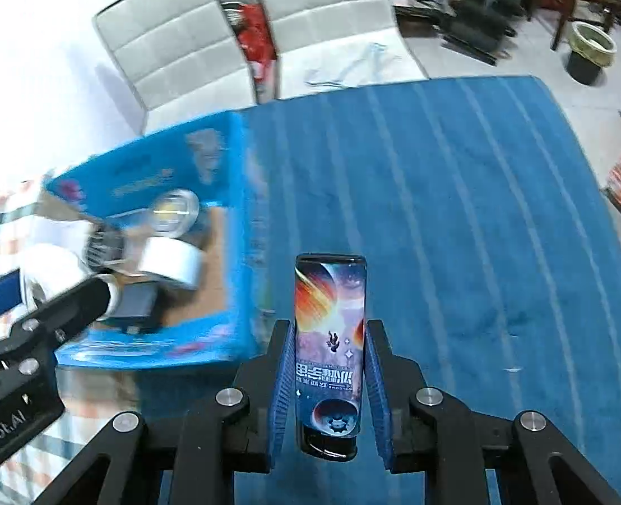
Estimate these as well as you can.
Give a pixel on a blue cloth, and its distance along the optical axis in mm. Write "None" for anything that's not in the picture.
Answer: x=443, y=224, 350 mm
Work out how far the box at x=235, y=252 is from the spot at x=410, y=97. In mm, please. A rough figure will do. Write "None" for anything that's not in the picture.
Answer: 324
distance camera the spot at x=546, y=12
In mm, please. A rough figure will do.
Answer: 1412
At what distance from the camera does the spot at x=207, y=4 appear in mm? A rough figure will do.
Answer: 777
